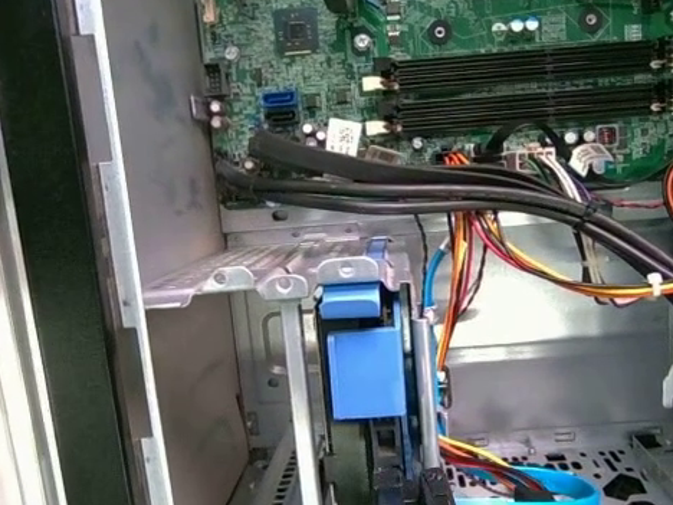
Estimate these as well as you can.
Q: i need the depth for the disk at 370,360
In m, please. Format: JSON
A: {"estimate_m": 0.162}
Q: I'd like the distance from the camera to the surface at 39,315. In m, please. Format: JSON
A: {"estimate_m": 0.152}
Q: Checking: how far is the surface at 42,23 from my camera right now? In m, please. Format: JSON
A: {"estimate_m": 0.143}
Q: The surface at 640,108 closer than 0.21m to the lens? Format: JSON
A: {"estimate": false}
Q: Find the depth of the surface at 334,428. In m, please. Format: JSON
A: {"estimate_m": 0.169}
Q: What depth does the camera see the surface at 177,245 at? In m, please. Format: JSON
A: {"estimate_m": 0.252}
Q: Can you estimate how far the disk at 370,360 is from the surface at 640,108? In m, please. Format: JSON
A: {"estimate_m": 0.207}
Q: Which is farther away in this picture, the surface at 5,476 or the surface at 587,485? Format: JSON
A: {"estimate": "surface at 5,476"}
